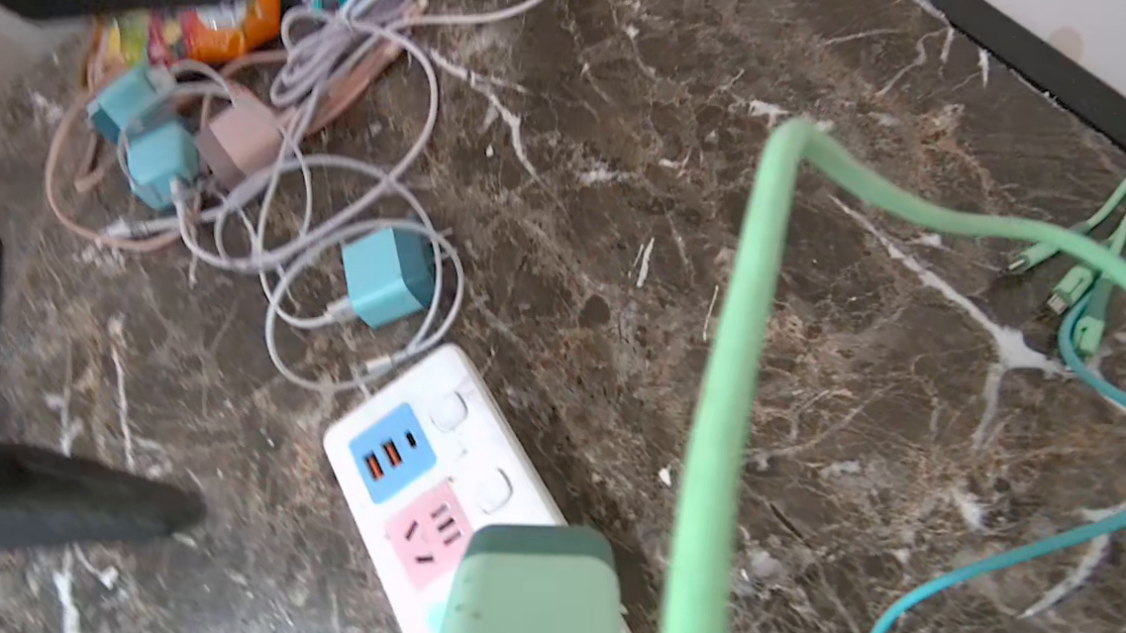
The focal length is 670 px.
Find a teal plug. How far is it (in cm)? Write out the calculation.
Position in the image: (388, 262)
Edge pixels: (347, 291), (432, 257)
Apparent size = sqrt((432 - 347)**2 + (291 - 257)**2) = 92 px
True size ~ 4.7 cm
Distance from the camera = focal length * true size / apparent size = 670 * 4.7 / 92 = 34.2 cm
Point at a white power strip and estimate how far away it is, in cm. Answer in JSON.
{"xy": [455, 480], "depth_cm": 28.8}
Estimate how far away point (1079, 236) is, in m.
0.269
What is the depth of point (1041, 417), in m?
0.262
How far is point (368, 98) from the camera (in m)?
0.429
